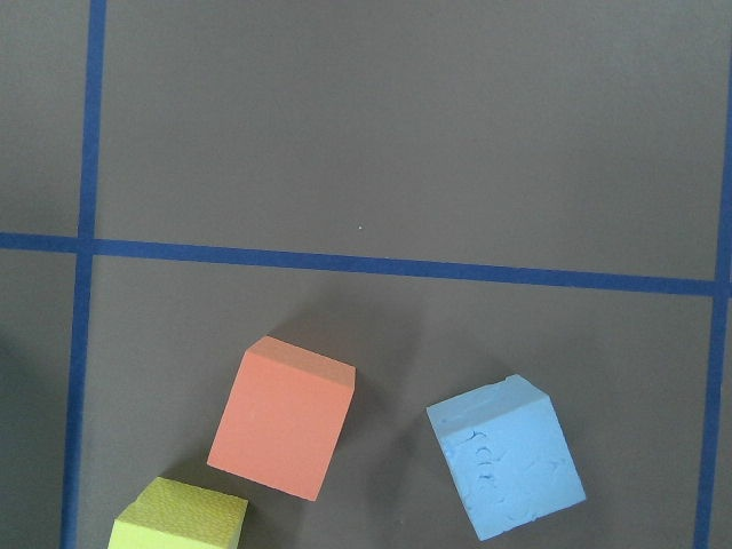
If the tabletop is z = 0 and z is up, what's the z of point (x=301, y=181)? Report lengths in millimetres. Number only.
0

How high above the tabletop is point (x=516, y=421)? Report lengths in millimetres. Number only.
57

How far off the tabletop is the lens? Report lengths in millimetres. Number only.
331

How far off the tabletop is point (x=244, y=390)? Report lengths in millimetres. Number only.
59

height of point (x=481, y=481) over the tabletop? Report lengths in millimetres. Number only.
59

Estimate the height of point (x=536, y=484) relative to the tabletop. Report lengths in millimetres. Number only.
59

